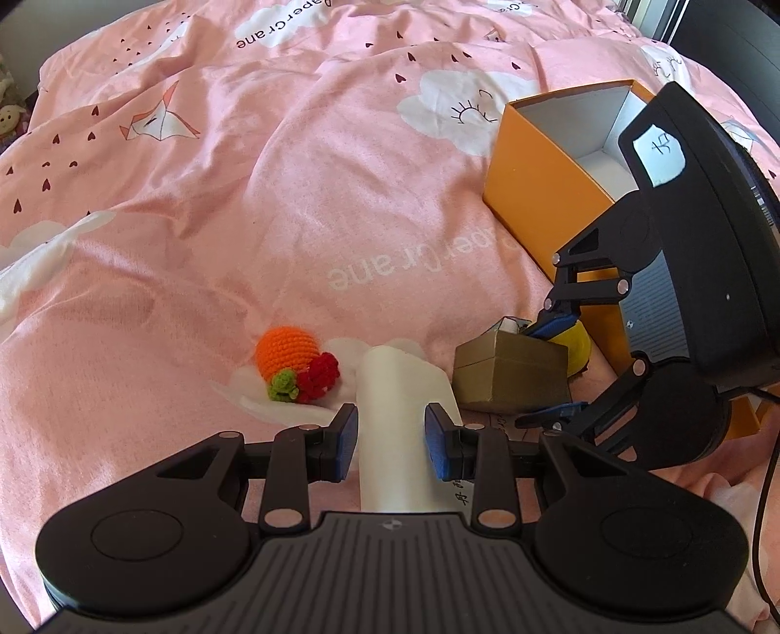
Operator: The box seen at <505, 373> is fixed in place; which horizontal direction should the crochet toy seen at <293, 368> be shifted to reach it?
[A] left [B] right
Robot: B
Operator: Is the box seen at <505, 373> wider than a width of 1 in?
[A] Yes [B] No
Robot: A
